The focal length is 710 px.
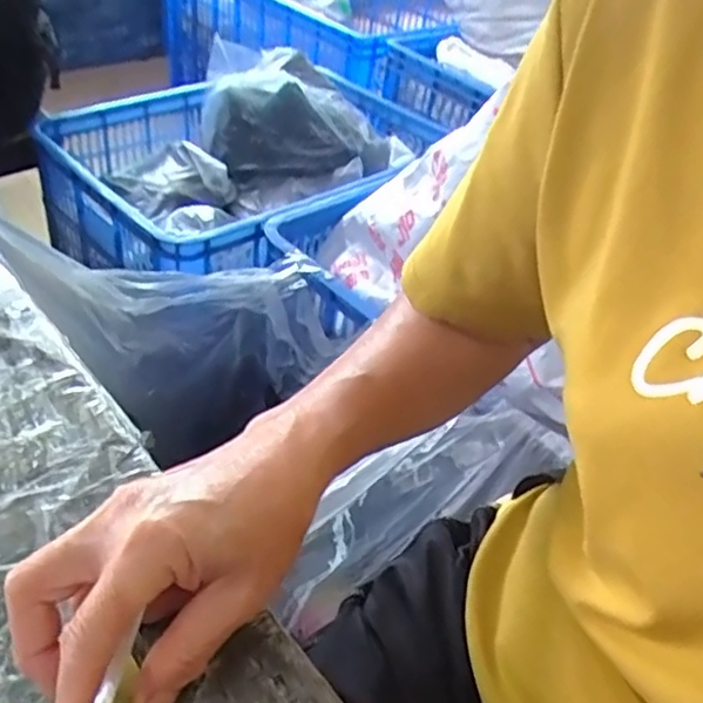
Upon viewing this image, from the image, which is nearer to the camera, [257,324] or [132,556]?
[132,556]

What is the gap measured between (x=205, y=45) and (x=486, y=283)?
2047 mm

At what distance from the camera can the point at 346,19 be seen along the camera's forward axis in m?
2.45

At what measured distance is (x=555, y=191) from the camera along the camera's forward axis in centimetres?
27.3

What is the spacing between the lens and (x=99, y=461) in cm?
34.9

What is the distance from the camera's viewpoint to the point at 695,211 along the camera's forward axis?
21.7 cm

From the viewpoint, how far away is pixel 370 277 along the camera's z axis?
2.754ft

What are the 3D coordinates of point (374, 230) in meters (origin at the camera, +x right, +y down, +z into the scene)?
(0.027, -0.141, 0.829)

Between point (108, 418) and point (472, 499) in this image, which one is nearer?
point (108, 418)

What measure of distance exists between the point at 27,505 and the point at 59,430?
47 millimetres

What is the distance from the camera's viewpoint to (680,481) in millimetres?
228

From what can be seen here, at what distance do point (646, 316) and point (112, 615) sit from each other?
208 millimetres

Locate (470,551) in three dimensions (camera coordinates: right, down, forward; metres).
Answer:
(0.071, 0.119, 0.424)

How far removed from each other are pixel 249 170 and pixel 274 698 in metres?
0.99

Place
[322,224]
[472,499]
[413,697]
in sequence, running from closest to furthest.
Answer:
[413,697] < [472,499] < [322,224]

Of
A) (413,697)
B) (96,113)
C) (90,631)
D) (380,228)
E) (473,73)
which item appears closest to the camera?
(90,631)

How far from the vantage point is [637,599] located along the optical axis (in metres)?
0.26

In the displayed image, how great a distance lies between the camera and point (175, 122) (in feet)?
3.79

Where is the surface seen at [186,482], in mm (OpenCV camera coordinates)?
(-65, 52, 276)

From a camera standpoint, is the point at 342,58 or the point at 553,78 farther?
the point at 342,58

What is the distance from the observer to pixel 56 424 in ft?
1.19

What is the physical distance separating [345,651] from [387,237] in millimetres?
508

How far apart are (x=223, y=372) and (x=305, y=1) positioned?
1.76 meters
